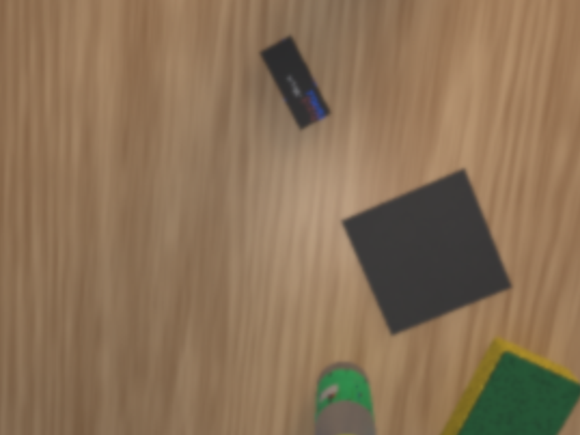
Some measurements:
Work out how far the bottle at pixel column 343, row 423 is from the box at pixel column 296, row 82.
25 centimetres.

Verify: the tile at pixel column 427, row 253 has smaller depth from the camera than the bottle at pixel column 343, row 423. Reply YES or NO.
NO.

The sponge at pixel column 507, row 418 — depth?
49 centimetres.

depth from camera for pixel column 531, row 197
50 centimetres.

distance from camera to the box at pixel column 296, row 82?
47 centimetres.

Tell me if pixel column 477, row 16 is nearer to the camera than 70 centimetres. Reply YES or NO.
YES.

